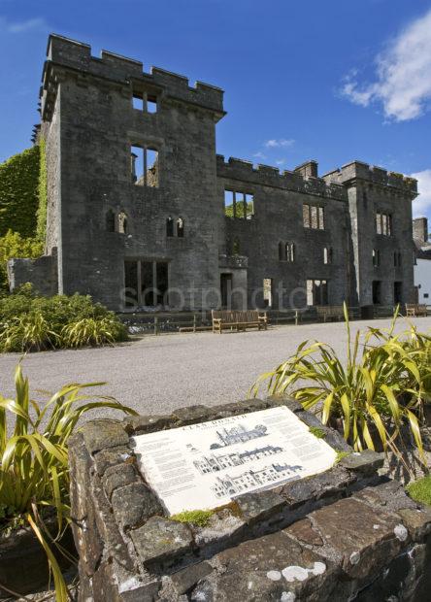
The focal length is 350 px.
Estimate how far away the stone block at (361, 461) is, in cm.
212.1
